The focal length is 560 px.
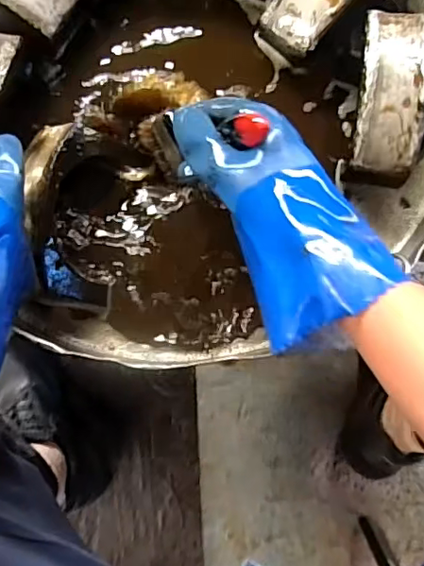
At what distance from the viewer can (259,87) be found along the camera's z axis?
565 mm

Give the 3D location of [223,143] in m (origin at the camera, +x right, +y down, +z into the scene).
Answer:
(0.009, -0.109, 0.428)

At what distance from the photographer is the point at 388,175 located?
0.528m

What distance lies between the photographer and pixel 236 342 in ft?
1.793

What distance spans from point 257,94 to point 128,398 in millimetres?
489

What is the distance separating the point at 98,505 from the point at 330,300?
626 millimetres

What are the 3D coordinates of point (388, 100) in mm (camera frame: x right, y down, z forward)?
(160, -166, 505)

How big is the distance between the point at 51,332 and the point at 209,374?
362 mm

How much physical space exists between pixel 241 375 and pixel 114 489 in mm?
252

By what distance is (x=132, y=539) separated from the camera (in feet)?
2.818

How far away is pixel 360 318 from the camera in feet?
1.217

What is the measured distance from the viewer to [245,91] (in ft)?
1.842

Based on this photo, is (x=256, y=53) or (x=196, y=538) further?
(x=196, y=538)

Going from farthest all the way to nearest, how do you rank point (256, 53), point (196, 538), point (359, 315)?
point (196, 538)
point (256, 53)
point (359, 315)

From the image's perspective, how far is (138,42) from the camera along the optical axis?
557 mm

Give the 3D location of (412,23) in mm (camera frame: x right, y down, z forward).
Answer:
(189, -247, 521)

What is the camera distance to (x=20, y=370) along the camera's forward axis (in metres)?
0.793

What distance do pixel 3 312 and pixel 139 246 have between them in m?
0.179

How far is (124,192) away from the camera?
1.823 feet

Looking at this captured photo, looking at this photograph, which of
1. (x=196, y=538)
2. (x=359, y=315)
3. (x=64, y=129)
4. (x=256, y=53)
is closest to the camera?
(x=359, y=315)

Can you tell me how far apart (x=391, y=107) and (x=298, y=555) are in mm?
662

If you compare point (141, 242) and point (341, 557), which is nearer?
point (141, 242)

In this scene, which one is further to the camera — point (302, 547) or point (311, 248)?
point (302, 547)
